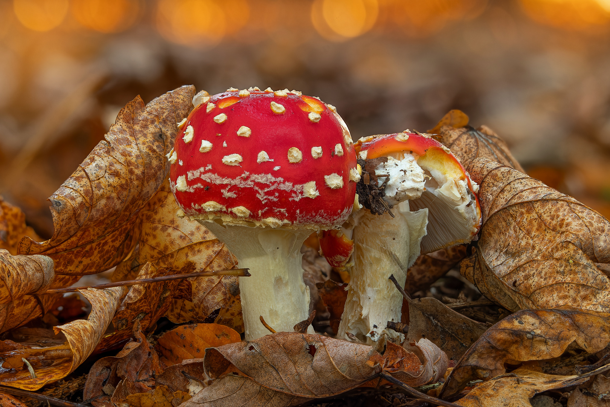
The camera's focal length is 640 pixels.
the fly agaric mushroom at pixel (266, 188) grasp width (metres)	0.06
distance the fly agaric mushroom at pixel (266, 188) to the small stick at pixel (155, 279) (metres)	0.06
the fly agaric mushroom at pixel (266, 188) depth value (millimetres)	220
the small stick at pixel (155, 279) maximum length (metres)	0.08
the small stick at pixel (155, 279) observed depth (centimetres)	24
